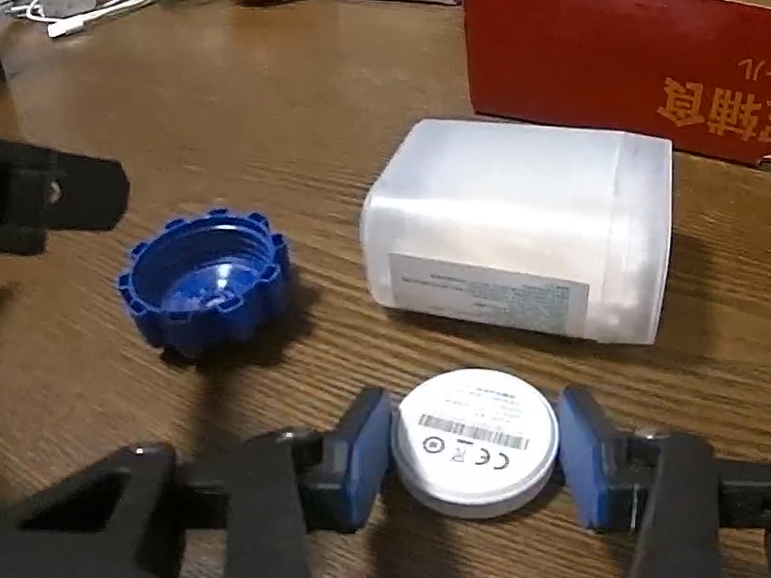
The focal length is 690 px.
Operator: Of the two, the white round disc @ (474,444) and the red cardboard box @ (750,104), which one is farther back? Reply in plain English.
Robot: Of the white round disc @ (474,444) and the red cardboard box @ (750,104), the more remote from the camera is the red cardboard box.
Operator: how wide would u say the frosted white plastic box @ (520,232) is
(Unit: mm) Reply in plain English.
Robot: The real width of the frosted white plastic box @ (520,232) is roughly 81mm.
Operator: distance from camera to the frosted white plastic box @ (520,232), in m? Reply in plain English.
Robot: The range from the camera to the frosted white plastic box @ (520,232) is 0.175m.
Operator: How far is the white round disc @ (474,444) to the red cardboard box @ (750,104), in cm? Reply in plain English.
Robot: The estimated distance from the red cardboard box @ (750,104) to the white round disc @ (474,444) is 18.2cm.
